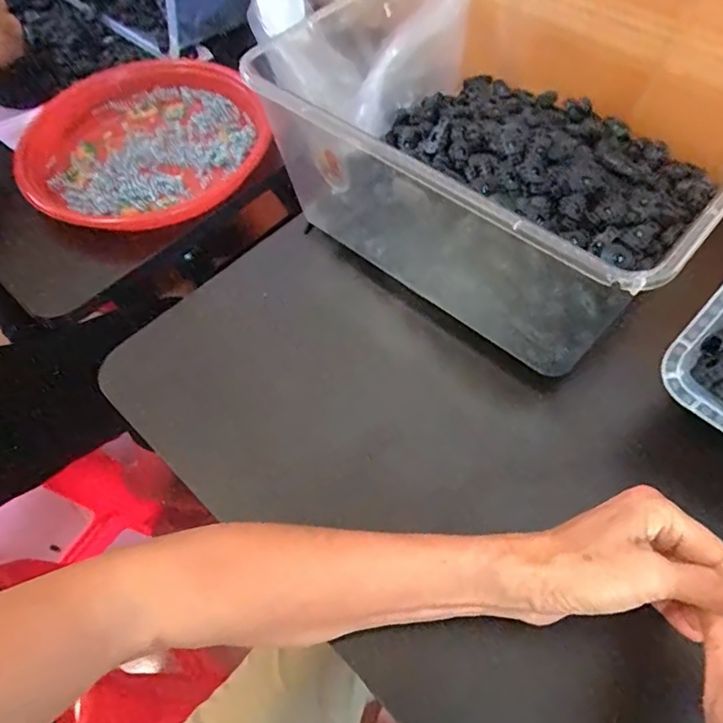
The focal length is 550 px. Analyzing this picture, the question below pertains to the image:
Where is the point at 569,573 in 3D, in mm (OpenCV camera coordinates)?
(98, 100, 257)

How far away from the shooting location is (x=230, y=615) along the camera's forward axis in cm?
27.9

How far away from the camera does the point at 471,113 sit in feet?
1.658

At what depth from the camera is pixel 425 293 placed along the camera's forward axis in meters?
0.423

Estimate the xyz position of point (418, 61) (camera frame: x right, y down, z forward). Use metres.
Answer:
(0.052, -0.277, 0.513)

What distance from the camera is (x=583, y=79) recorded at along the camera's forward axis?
57.0cm

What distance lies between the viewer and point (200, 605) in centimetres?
27.6

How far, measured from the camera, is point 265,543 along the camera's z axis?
11.21 inches

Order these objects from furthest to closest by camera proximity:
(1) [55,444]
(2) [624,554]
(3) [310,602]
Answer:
(1) [55,444] > (3) [310,602] > (2) [624,554]

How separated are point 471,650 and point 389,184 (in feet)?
1.132

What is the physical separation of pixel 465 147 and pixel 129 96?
1.298 ft

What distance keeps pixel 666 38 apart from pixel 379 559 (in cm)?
49.2

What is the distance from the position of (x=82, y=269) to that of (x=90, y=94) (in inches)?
8.09

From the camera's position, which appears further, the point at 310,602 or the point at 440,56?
the point at 440,56

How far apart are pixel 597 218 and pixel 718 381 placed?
5.27 inches

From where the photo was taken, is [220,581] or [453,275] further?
[453,275]

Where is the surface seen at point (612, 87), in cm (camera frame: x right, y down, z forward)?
(25.0, -27.3, 55.7)

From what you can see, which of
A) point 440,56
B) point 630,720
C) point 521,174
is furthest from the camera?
point 440,56

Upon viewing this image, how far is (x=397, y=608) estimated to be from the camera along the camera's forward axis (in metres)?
0.282

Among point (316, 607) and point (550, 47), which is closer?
point (316, 607)

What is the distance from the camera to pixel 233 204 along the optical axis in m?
0.521

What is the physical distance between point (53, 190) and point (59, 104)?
0.108m

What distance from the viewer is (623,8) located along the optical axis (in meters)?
0.493
